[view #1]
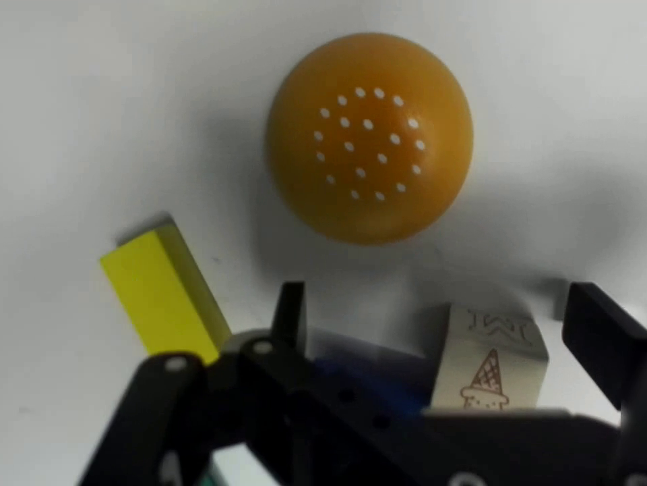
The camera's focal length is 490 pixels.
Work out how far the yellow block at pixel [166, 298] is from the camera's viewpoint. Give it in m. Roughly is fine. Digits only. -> 0.19
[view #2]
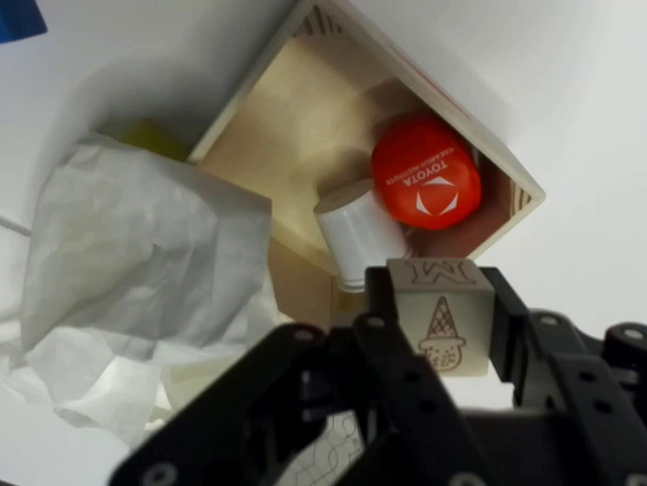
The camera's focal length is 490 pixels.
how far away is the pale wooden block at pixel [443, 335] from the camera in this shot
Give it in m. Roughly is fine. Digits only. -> 0.15
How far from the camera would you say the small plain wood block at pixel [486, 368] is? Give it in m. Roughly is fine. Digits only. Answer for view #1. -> 0.14
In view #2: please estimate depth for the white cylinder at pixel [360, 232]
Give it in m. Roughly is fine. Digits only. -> 0.24
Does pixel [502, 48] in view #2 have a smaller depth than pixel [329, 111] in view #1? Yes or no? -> No.
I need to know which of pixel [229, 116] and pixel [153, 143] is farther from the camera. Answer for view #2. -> pixel [153, 143]
